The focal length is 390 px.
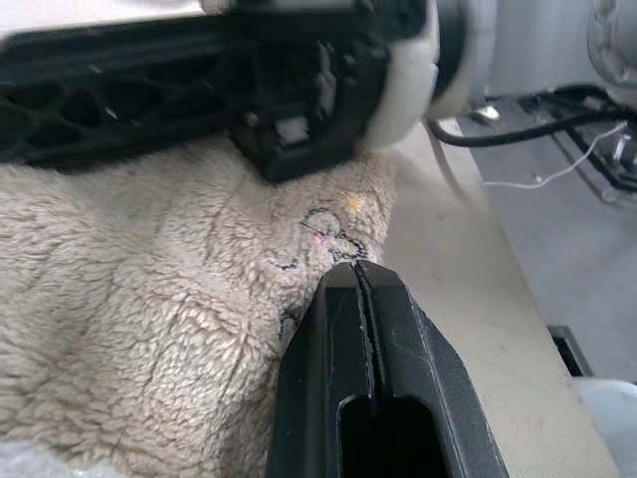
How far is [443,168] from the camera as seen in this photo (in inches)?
7.58

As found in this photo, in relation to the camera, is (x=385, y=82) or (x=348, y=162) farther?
(x=348, y=162)

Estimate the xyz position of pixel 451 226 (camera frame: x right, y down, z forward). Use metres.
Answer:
(0.053, -0.006, 0.157)

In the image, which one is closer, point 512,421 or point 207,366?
point 207,366

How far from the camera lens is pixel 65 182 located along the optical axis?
0.090 metres

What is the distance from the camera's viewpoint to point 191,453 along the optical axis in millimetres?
65

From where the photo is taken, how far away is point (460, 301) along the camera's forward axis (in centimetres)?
12.7

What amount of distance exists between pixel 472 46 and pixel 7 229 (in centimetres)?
12.7

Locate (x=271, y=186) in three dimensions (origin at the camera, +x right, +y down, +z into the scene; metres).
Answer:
(-0.014, -0.016, 0.113)

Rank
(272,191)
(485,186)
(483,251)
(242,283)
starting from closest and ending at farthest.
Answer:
(242,283)
(272,191)
(483,251)
(485,186)

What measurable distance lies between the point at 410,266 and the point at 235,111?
7.2 cm

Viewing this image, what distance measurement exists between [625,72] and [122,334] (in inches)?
6.06

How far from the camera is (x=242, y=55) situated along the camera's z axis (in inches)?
3.62

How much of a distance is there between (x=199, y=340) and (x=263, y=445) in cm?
2.3

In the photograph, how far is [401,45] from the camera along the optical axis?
93mm

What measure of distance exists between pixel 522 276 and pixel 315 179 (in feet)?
0.297

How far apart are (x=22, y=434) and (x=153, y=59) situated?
72 mm

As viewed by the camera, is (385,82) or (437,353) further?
(385,82)

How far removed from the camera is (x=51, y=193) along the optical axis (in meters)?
0.087

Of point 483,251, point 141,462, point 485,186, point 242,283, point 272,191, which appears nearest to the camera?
point 141,462

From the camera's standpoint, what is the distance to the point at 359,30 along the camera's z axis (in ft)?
0.285

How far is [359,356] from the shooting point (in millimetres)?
61

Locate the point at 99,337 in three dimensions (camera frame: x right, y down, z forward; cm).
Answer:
(-4.0, 1.7, 7.1)
